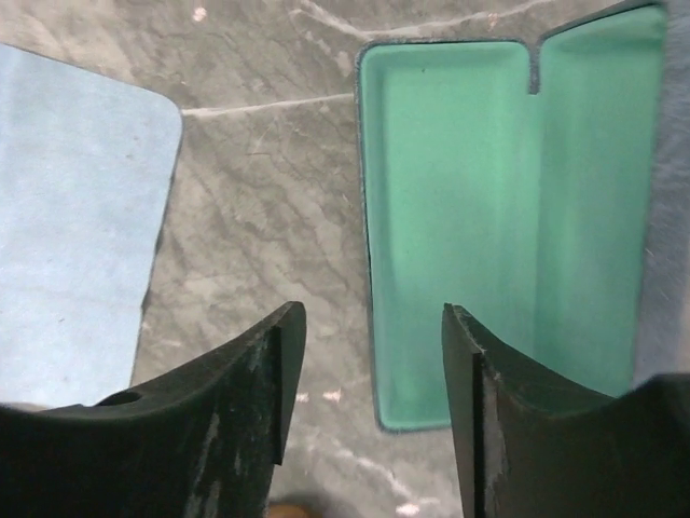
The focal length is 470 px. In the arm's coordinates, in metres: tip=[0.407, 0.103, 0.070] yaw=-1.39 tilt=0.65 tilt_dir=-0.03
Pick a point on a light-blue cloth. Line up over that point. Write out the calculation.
Light-blue cloth: pixel (54, 139)
Where the gripper would land: (358, 270)
Offset right in the picture: about -0.112 m
Offset up in the picture: about 0.055 m
Picture right, in the arm's axes = (cos(yaw), sin(yaw)) = (cos(-1.39), sin(-1.39)) = (0.180, -0.984)
Picture up, in the arm's axes = (-sin(yaw), cos(yaw)) = (0.984, 0.180)
Move = offset right * picture right + offset up * picture up = -0.112 * (0.180, -0.984) + 0.055 * (0.984, 0.180) = (0.034, 0.120) m
Goal = tip + move = (0.407, 0.103) + (0.034, 0.120) = (0.441, 0.223) m
Length of the move = sqrt(0.034^2 + 0.120^2) = 0.125 m
Lined up before moving (within 0.02 m)? 0.125 >= 0.02, so no
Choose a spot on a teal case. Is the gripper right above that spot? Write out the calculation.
Teal case: pixel (508, 157)
Where the gripper would land: (358, 270)
Offset right in the picture: about 0.065 m
Offset up in the picture: about 0.048 m
Picture right, in the arm's axes = (cos(yaw), sin(yaw)) = (cos(-1.39), sin(-1.39)) = (0.180, -0.984)
Picture up, in the arm's axes = (-sin(yaw), cos(yaw)) = (0.984, 0.180)
Move = offset right * picture right + offset up * picture up = 0.065 * (0.180, -0.984) + 0.048 * (0.984, 0.180) = (0.059, -0.055) m
Goal = tip + move = (0.407, 0.103) + (0.059, -0.055) = (0.466, 0.048) m
Length of the move = sqrt(0.059^2 + (-0.055)^2) = 0.081 m
Lined up (within 0.02 m)? 0.081 >= 0.02, so no
